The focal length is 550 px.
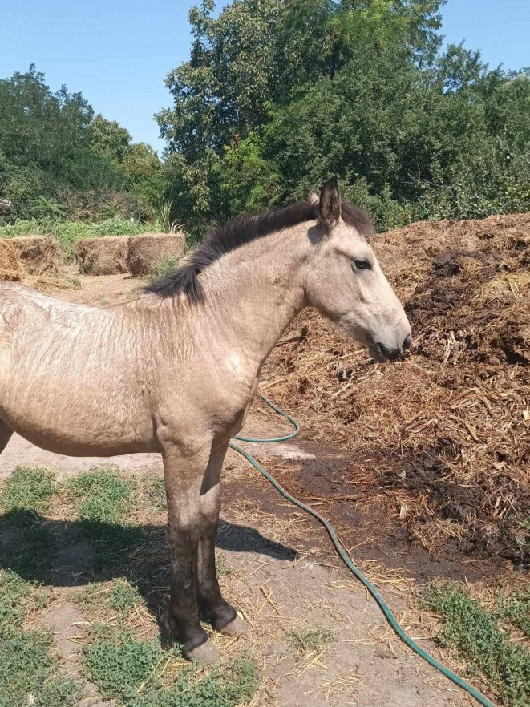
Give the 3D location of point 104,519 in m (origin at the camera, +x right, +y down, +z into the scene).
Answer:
(-1.37, 1.41, 4.60)

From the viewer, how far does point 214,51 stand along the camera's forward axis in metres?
26.4

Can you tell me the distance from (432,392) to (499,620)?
9.62 ft

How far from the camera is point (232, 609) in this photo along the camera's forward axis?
3420 millimetres

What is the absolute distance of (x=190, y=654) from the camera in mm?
3076

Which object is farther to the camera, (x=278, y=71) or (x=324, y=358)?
(x=278, y=71)

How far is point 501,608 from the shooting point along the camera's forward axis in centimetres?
347

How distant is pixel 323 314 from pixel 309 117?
19.5 m

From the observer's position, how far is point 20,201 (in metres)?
32.4

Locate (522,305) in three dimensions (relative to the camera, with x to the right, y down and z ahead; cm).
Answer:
(278, -51, 612)

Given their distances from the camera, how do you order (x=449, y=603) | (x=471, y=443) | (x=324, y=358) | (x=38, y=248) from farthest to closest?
(x=38, y=248) > (x=324, y=358) > (x=471, y=443) > (x=449, y=603)

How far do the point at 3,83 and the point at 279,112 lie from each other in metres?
28.0

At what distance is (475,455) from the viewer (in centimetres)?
490

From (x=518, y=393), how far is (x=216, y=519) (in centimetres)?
336

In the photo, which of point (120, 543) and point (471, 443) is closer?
point (120, 543)

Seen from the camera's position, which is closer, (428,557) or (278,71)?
(428,557)

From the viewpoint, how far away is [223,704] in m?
2.72

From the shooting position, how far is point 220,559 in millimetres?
4087

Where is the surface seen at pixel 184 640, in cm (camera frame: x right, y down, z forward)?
(-47, 166, 311)

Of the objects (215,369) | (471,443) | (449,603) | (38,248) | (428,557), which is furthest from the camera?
(38,248)

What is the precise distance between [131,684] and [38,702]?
47cm

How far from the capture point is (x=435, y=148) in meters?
19.2

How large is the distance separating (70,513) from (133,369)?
242 cm
